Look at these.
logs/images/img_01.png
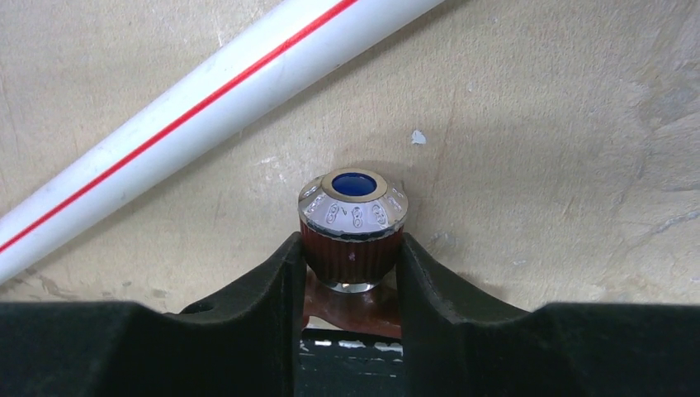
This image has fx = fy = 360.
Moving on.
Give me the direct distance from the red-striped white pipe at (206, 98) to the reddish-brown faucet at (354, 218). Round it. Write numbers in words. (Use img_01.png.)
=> Six centimetres
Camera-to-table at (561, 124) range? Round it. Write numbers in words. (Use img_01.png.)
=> Twelve centimetres
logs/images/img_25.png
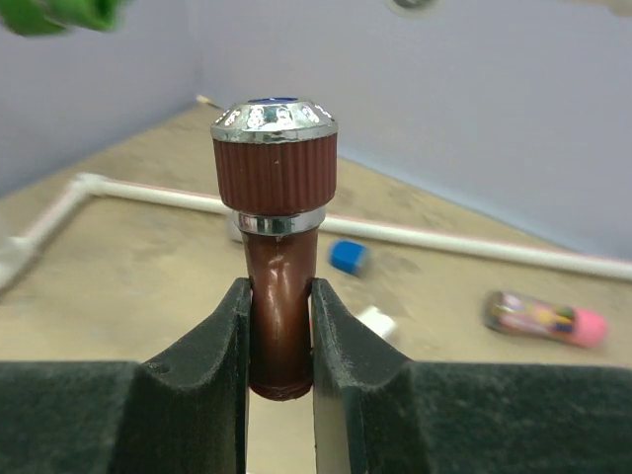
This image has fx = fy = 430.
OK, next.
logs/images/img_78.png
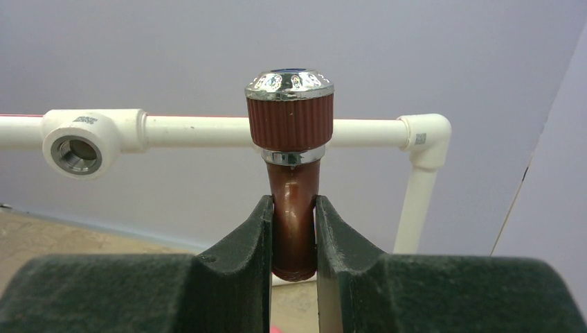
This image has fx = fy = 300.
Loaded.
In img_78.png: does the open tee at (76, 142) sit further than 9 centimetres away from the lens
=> Yes
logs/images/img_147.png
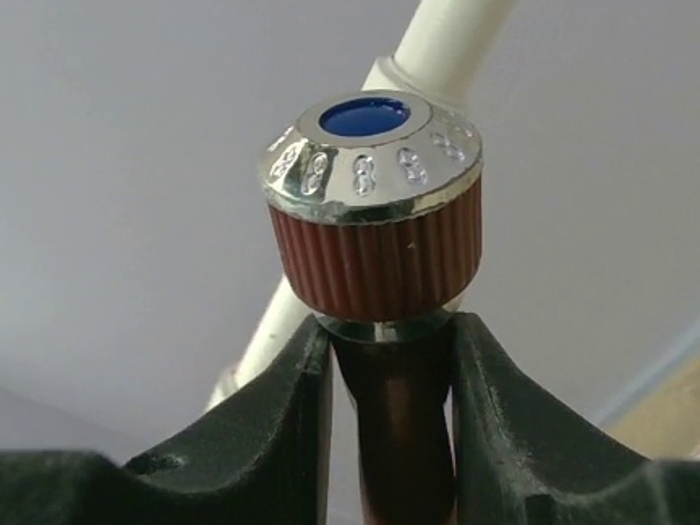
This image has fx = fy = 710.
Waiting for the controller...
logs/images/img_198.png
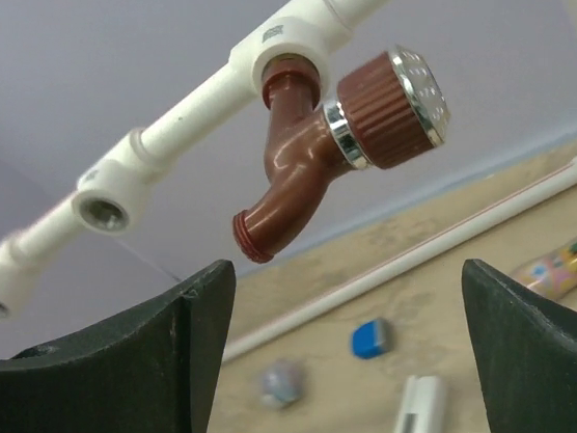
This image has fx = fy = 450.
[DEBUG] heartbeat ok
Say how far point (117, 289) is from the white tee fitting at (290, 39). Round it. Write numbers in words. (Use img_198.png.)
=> Eighty-six centimetres
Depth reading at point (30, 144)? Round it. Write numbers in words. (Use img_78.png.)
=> Twenty-one centimetres
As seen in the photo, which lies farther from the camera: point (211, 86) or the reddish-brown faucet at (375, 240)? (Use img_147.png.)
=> Point (211, 86)
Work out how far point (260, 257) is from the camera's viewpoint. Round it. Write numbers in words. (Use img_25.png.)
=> Thirteen centimetres
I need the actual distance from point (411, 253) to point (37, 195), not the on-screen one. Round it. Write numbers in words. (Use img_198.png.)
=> Seventy centimetres
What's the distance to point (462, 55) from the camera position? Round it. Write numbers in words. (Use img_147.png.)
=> Nineteen centimetres
